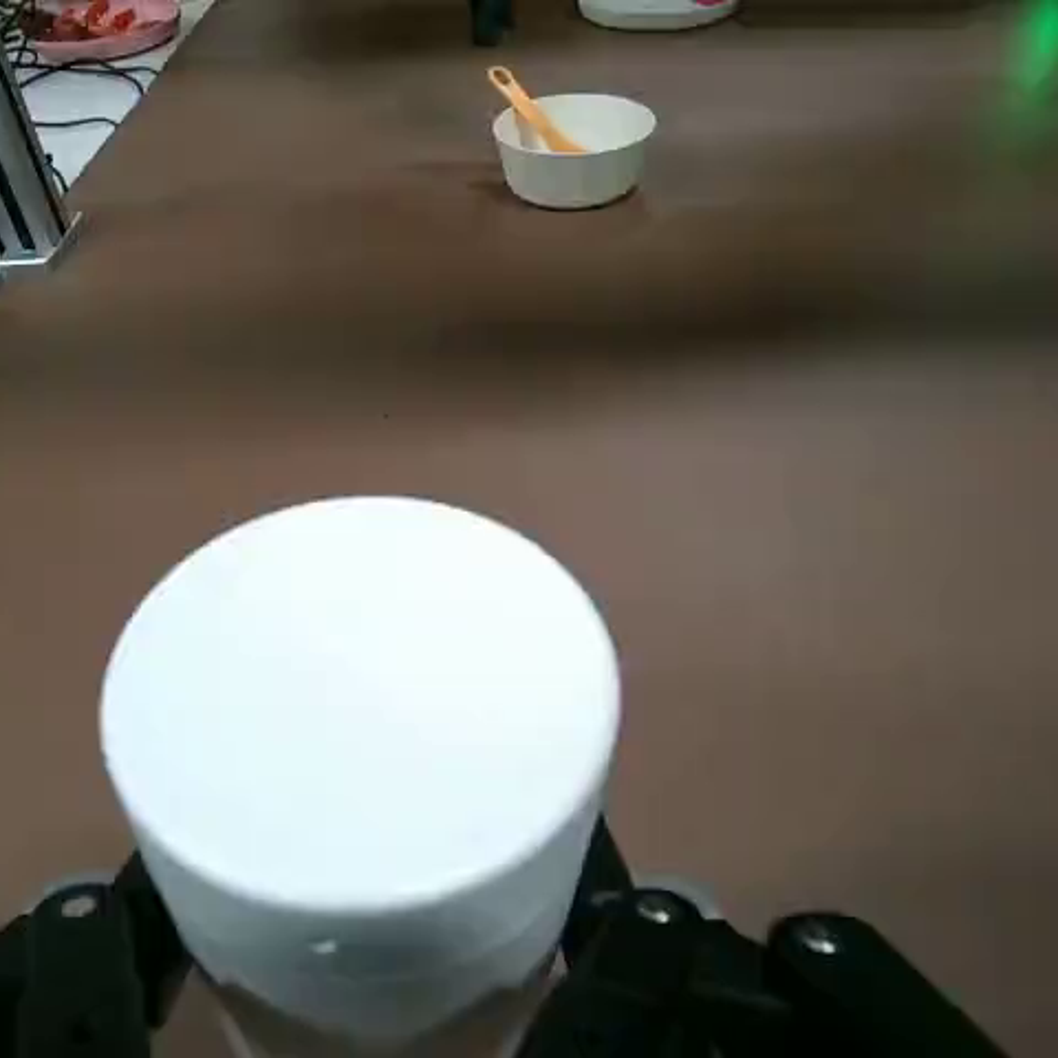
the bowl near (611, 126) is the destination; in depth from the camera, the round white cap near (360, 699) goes farther
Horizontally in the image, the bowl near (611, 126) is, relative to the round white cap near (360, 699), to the right.
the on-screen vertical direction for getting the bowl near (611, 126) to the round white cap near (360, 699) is down
